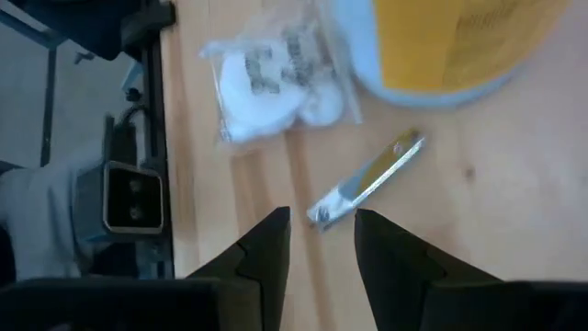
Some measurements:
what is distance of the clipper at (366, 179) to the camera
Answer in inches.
about 6.9 in

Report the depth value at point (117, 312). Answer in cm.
about 3.7 cm

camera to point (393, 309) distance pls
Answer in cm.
about 7.4 cm

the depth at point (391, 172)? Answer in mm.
about 172 mm

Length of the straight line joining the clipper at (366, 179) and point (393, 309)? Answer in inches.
about 4.2 in

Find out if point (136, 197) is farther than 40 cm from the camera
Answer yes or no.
no

